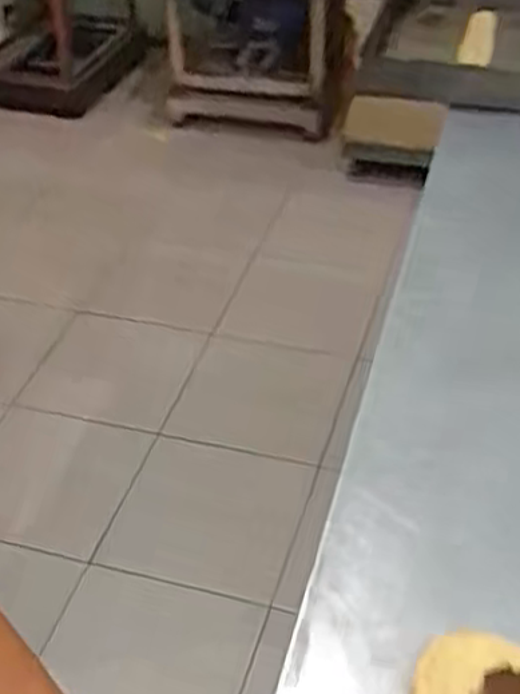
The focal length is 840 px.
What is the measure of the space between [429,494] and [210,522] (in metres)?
1.26

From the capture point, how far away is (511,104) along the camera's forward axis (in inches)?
50.45

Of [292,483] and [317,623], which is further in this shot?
[292,483]

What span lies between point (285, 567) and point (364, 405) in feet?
3.31

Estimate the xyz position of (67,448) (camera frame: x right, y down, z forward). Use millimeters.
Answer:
(-498, 268, 2149)

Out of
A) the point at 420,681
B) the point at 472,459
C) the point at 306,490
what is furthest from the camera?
the point at 306,490

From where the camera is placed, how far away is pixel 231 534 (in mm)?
1930

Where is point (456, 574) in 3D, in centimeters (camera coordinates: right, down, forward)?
(16.4, 19.0, 68.0)

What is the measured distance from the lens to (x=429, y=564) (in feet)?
2.27

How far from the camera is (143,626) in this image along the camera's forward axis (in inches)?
63.91

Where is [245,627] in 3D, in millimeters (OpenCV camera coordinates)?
(-29, 565, 1620)

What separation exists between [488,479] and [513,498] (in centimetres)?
3.3

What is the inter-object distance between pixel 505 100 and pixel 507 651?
2.941ft

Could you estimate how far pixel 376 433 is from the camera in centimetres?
84.0

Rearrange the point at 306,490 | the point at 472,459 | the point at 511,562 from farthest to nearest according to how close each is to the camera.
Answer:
the point at 306,490
the point at 472,459
the point at 511,562

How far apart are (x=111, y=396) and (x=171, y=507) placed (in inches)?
14.30

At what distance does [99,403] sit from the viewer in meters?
2.19

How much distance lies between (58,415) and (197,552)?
54.2 cm

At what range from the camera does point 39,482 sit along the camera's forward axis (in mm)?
2152

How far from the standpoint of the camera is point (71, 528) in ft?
6.97

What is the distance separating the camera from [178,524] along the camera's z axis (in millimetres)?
1997

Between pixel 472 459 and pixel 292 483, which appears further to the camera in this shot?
pixel 292 483
